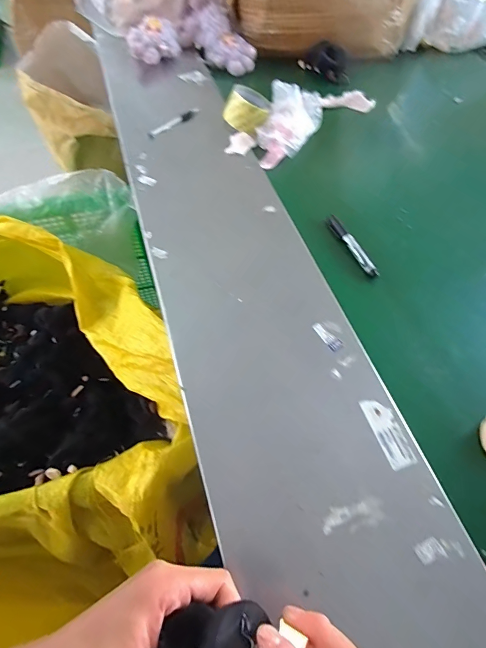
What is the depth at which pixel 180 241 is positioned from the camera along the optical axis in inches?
23.42

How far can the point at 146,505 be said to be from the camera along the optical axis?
543 millimetres

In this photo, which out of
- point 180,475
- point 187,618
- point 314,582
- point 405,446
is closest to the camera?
point 187,618

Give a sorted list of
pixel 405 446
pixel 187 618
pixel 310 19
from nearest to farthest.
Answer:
pixel 187 618
pixel 405 446
pixel 310 19

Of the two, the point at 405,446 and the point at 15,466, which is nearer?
the point at 405,446

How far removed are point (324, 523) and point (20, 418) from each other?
0.510 metres

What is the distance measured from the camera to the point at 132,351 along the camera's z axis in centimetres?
61.2

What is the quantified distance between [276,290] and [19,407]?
485 mm

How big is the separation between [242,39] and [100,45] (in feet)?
1.255

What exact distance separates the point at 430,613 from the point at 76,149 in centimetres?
117.8

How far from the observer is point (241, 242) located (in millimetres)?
590

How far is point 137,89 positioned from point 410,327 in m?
0.824

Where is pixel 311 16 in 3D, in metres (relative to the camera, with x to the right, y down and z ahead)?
(0.168, -0.746, 0.854)

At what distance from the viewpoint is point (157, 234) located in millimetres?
601

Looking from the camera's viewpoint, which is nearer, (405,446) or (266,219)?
(405,446)

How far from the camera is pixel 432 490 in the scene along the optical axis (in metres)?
0.414

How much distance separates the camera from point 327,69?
0.866 m

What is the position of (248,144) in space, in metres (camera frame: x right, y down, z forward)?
(0.012, -0.358, 0.724)

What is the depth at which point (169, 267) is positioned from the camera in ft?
1.846

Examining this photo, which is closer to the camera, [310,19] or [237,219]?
[237,219]

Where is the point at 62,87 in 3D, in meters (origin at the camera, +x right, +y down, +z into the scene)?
(-0.540, -0.713, 1.093)

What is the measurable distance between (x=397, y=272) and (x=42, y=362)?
0.635 meters

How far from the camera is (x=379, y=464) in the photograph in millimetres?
425
